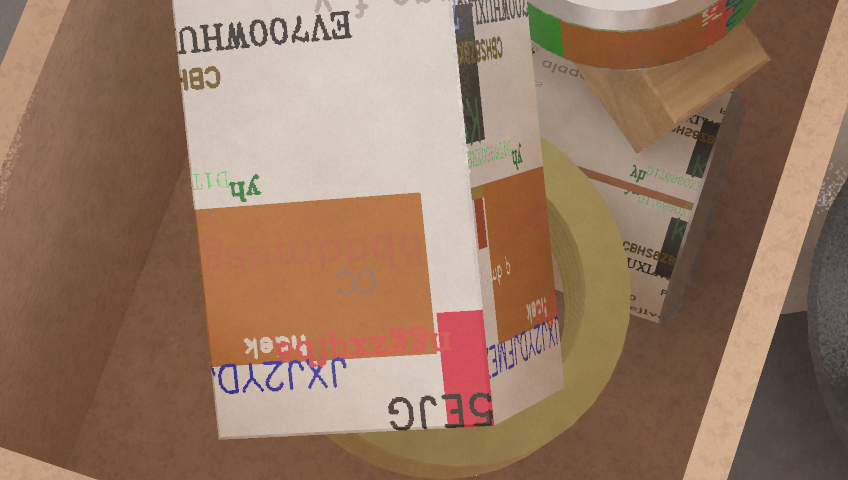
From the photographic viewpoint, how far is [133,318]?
993 mm

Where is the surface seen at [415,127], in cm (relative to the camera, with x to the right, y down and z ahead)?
(-0.2, -2.8, 79.6)

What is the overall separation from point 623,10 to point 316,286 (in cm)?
12.2

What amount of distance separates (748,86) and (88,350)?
22.9 centimetres

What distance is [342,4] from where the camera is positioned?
798mm

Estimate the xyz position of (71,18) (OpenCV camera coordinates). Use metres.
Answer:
(-0.088, -0.055, 0.800)

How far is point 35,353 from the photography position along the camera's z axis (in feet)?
2.90

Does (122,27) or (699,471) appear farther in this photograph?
(122,27)

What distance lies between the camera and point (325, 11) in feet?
2.62

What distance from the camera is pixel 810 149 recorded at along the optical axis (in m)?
0.78

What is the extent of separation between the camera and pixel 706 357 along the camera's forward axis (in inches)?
38.95

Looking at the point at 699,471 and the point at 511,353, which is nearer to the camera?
the point at 699,471

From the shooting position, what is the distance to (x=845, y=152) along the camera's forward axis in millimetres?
1015

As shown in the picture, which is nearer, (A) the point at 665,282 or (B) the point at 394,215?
(B) the point at 394,215

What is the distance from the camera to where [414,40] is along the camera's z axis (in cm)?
79.3

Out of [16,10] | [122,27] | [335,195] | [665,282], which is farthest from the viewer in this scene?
[16,10]

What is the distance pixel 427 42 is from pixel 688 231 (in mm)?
165

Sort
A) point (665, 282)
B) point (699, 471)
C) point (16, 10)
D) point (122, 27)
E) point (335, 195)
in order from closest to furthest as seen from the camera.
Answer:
1. point (699, 471)
2. point (335, 195)
3. point (122, 27)
4. point (665, 282)
5. point (16, 10)

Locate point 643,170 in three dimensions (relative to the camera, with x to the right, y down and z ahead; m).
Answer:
(0.064, -0.020, 0.931)

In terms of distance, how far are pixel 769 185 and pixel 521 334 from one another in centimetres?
20.6

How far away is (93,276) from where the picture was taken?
92.7cm

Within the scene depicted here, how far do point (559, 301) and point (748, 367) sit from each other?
0.24 metres

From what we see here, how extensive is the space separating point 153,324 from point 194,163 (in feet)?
0.60
